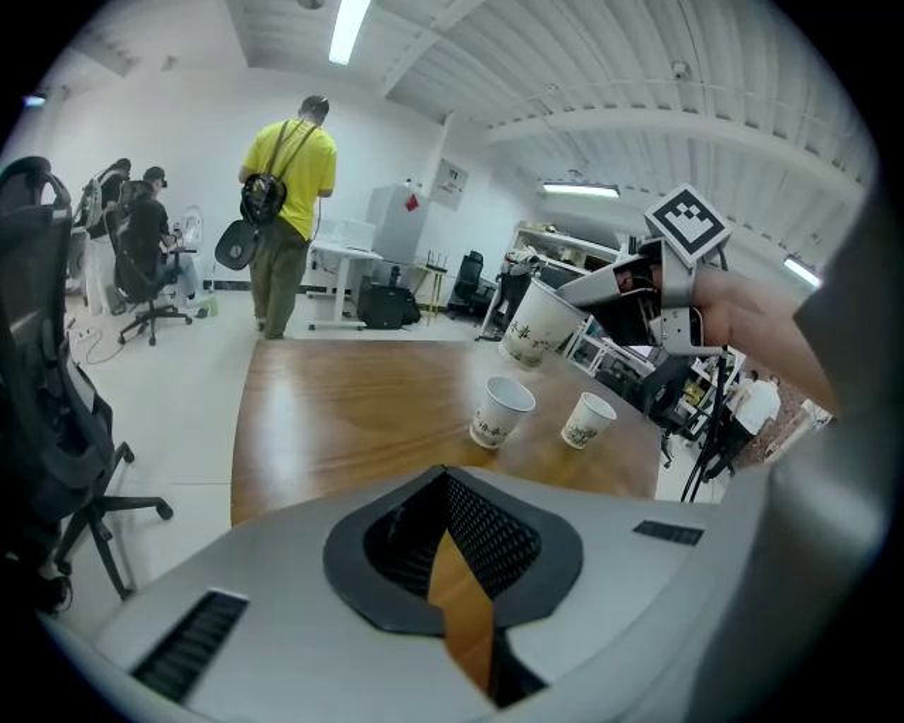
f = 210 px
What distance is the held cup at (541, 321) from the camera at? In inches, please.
About 7.9 inches
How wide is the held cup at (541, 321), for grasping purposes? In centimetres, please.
About 6.0 centimetres
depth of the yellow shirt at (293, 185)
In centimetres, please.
About 83.7 centimetres
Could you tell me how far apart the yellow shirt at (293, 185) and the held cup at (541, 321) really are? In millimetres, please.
About 1465 millimetres
